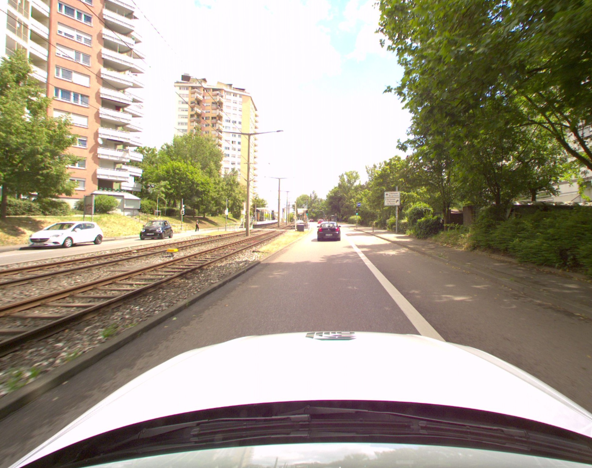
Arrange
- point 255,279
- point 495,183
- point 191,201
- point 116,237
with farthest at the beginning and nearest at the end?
point 191,201 > point 116,237 > point 495,183 > point 255,279

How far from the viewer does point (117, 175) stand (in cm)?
4457

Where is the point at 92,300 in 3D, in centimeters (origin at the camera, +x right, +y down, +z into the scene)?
(-407, 132, 665)

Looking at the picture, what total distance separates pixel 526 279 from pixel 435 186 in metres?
13.6

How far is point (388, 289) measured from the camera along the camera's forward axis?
640cm

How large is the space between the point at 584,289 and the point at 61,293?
412 inches

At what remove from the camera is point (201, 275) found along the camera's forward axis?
8.86 meters

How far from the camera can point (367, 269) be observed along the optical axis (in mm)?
8955

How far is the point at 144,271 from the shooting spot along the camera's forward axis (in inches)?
380

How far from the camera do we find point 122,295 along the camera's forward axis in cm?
716

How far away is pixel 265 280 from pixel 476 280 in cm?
525

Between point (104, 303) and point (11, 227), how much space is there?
2091 cm

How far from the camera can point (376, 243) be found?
18.5m

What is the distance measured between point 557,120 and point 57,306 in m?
9.01

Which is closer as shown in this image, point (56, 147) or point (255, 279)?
point (255, 279)

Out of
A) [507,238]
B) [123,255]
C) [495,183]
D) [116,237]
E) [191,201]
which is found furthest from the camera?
[191,201]

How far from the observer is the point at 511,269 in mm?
7571

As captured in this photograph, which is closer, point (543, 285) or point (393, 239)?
point (543, 285)

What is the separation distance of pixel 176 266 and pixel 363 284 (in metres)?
7.05

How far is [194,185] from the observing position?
4735cm

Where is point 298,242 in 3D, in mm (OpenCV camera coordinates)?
(306, 565, 20811)

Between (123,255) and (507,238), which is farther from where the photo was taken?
(123,255)

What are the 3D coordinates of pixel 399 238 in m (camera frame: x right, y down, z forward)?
(7.54, 0.33, 20.95)
